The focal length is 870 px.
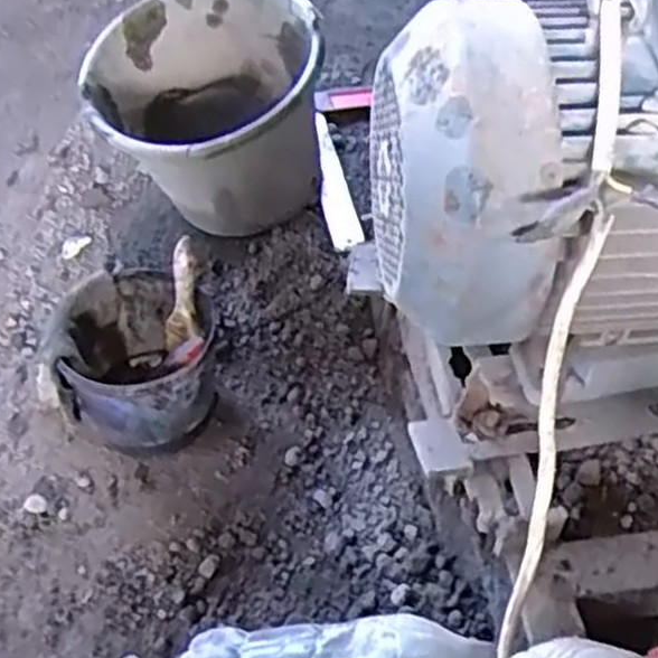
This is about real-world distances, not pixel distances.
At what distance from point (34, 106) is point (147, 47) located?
0.919 ft

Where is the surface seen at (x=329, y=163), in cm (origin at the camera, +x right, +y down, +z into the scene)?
(0.1, -21.1, 110.2)

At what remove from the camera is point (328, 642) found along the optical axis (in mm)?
682

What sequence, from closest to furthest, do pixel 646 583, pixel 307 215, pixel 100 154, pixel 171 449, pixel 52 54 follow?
pixel 646 583, pixel 171 449, pixel 307 215, pixel 100 154, pixel 52 54

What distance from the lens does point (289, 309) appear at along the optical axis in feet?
3.29

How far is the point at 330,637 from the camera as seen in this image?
686mm

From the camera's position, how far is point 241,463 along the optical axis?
2.908ft

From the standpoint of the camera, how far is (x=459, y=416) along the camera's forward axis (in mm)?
697

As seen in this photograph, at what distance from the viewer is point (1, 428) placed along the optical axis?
0.93 meters

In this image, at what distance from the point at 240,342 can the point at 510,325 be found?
0.49 m

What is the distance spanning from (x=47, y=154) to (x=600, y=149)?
0.90m

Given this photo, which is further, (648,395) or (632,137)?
(648,395)

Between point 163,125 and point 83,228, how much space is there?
16.5 centimetres

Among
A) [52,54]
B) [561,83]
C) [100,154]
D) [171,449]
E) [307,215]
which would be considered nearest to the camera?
[561,83]

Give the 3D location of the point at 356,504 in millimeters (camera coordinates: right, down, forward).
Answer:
(27, 172, 854)

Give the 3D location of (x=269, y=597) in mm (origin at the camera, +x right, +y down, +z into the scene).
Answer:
(-54, 244, 797)

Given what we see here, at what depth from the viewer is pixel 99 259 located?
42.17 inches

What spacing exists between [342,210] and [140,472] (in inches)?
15.93

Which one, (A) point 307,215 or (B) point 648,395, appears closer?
(B) point 648,395

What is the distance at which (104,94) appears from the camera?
3.198 feet

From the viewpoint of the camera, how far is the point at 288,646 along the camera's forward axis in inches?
27.14

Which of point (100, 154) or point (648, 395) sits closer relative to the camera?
point (648, 395)

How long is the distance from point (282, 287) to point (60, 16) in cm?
71.8
